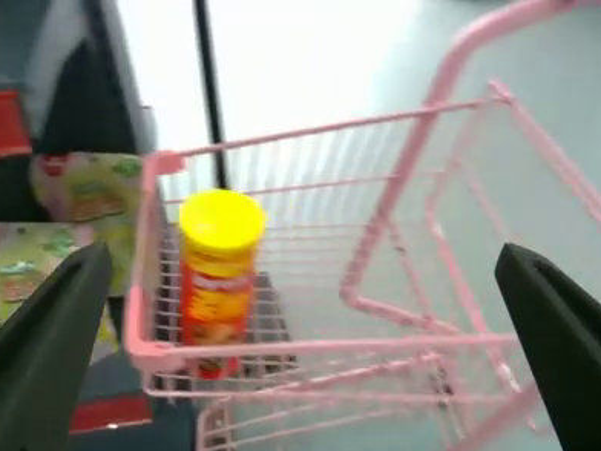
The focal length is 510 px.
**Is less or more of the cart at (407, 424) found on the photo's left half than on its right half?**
less

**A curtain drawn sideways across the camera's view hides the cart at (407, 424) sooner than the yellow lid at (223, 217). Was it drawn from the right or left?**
right

